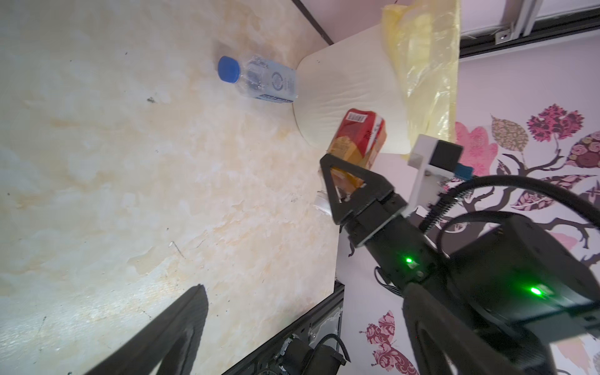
how far left right up down to get on the blue cap at 230,71
Use millimetres.
Left 103 millimetres, up 82 millimetres.
Fingertips to the blue-capped bottle, what's the distance (millimetres)?
Around 320 millimetres.
In this image, is the round white ribbed plastic bin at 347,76 less than 700 millimetres from the tips of the fingers?
Yes.
How much up or down, in end-effector terms, separates the jaws' aim from the pale yellow bag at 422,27 (millimetres)?
Up 133 millimetres.
Is the pale yellow bag leftward or rightward of the gripper?
Right.
How far must the jaws travel forward to reach the level of the pale yellow bag (millimetres)?
Around 289 millimetres.
